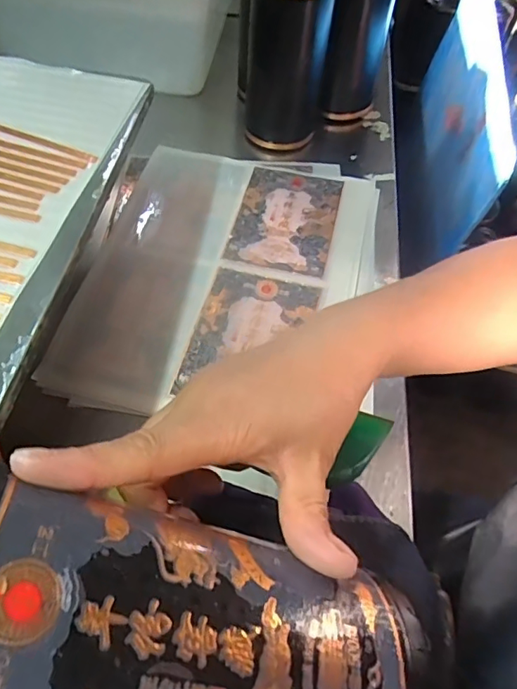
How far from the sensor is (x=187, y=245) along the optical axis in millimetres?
497

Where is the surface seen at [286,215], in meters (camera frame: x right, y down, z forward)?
(0.028, -0.133, 0.525)

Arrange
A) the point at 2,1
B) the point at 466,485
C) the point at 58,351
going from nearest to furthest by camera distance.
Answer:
the point at 58,351 < the point at 2,1 < the point at 466,485

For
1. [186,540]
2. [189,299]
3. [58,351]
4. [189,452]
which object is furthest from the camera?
[189,299]

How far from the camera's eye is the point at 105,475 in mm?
176

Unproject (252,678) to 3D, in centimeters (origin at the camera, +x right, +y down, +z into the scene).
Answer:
(-0.2, 9.7, 15.7)

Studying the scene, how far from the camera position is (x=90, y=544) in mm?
156

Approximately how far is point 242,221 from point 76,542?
0.408 meters

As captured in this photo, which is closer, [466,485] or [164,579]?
[164,579]

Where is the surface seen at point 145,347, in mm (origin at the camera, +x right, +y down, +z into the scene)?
(-95, 2, 433)

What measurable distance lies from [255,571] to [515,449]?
103.9 centimetres

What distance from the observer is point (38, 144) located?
14.75 inches

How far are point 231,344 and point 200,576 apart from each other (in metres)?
0.283

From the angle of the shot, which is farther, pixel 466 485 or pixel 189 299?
pixel 466 485

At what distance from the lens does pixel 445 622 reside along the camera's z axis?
0.849 feet

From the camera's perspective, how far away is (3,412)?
268mm

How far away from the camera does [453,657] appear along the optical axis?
0.252 m

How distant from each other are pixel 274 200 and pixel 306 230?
0.179ft

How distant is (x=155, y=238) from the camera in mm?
495

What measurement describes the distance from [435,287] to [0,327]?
0.248m

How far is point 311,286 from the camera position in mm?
473

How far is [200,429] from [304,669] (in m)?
0.086
